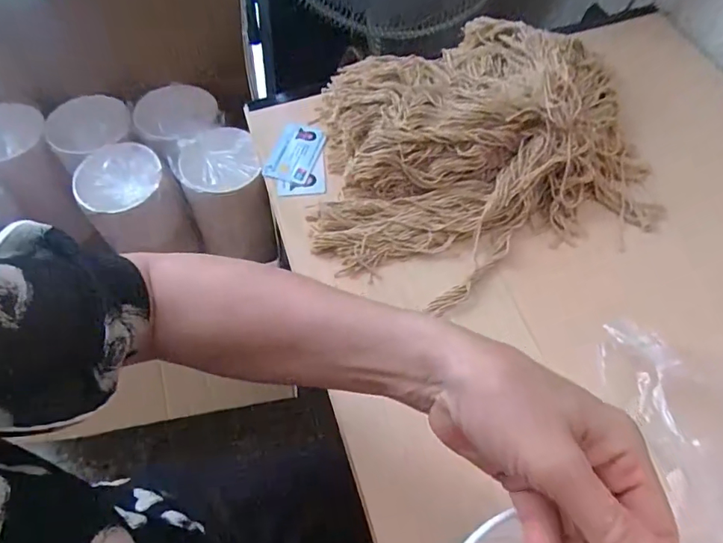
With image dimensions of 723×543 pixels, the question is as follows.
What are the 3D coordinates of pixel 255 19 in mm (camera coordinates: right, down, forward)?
(-219, -518, 993)

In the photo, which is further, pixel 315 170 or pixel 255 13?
pixel 255 13

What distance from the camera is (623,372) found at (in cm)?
46.2

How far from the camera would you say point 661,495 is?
0.23 m

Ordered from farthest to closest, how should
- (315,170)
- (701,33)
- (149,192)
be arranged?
(149,192) → (701,33) → (315,170)

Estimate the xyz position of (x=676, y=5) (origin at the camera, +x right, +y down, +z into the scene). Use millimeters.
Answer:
(423, -360, 704)

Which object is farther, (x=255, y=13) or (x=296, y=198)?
(x=255, y=13)

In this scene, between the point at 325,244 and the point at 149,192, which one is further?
the point at 149,192

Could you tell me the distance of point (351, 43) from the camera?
0.95 m

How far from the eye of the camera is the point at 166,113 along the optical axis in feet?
3.32

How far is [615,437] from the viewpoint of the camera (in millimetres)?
228

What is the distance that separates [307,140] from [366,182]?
0.358 feet

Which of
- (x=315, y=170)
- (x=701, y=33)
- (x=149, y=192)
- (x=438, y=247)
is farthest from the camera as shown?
(x=149, y=192)

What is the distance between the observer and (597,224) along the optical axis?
0.54 m

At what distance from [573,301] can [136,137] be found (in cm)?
87.6

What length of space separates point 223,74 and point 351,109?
61.7cm

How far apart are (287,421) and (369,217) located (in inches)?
15.32

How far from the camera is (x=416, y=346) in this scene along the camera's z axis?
257 mm

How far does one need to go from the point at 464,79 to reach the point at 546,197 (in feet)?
0.55

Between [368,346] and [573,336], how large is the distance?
31.3 centimetres

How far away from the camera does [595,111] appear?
57.3cm

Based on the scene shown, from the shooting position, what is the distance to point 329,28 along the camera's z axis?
3.080 ft

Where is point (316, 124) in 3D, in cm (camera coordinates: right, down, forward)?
(-5.8, -18.6, 61.5)
